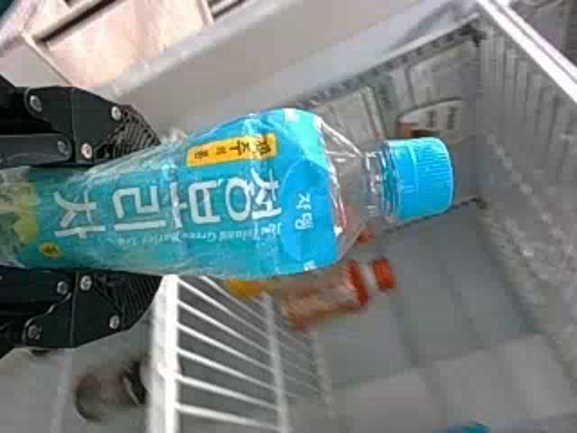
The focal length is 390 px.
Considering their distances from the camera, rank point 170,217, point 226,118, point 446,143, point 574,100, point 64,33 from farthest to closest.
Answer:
point 64,33 → point 446,143 → point 226,118 → point 574,100 → point 170,217

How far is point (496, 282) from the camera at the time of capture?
51.8cm

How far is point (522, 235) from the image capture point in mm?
435

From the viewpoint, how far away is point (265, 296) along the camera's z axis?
421 millimetres

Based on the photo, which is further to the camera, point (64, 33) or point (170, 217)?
point (64, 33)

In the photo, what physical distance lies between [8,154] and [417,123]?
0.381m

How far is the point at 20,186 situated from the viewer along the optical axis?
0.461ft

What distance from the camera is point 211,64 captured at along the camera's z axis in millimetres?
333

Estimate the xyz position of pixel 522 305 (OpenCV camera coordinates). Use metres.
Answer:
(0.295, 0.113, 0.493)

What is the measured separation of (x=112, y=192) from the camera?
12.5cm

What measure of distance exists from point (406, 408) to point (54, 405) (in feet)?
1.382

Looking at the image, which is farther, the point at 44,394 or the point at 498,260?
the point at 498,260

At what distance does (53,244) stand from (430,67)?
1.142 ft

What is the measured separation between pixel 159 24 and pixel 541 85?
2138mm

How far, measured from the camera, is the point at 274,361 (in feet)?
1.240

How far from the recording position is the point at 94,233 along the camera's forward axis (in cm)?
13.0

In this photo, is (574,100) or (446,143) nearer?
(574,100)

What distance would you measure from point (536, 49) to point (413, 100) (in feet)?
0.491

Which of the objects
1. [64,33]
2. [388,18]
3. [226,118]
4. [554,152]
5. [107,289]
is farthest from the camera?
[64,33]

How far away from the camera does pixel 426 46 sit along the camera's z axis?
0.346 m

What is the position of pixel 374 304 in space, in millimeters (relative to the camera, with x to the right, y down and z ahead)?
(123, 126, 565)

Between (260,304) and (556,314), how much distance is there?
31.7 cm

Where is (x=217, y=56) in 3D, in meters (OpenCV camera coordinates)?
(-0.060, -0.135, 0.329)
